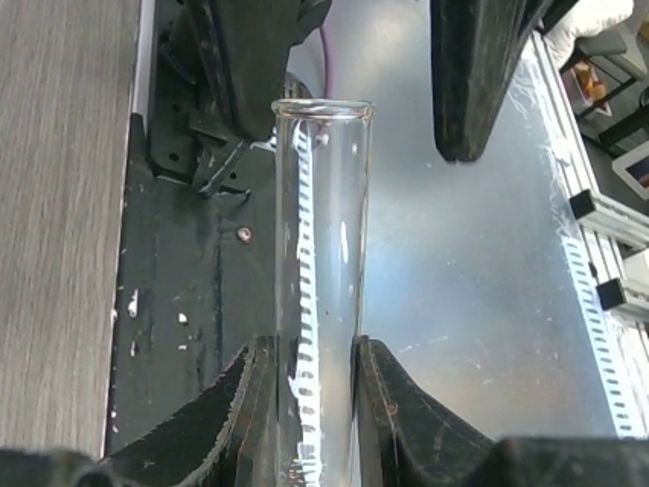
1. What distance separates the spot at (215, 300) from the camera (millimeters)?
356
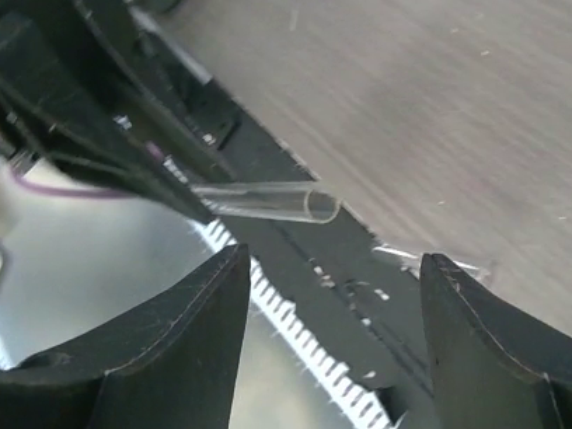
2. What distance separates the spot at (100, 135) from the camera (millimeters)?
234
